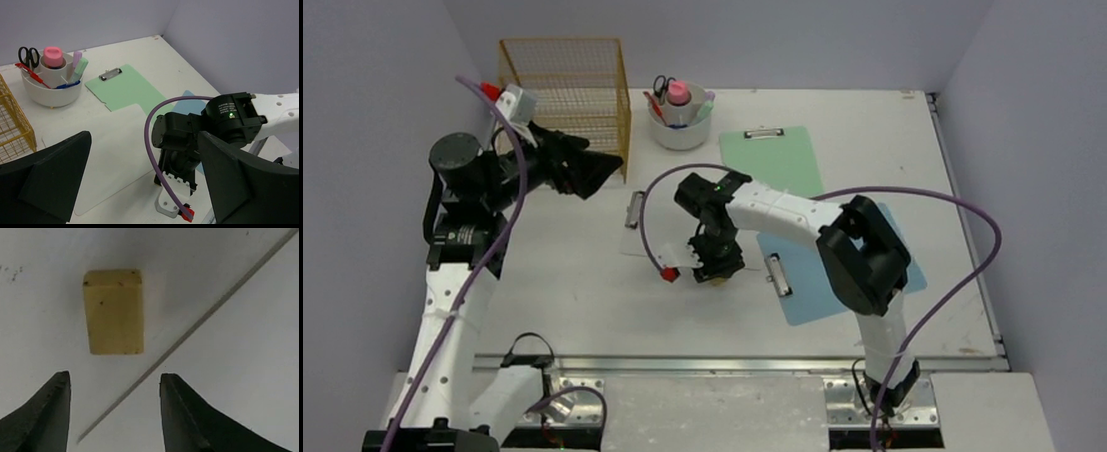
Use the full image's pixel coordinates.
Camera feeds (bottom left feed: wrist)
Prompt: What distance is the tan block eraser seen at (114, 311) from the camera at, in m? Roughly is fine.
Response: 0.15 m

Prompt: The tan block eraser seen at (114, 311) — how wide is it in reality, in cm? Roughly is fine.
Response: 2 cm

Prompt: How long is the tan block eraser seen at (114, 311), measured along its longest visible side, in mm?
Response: 34 mm

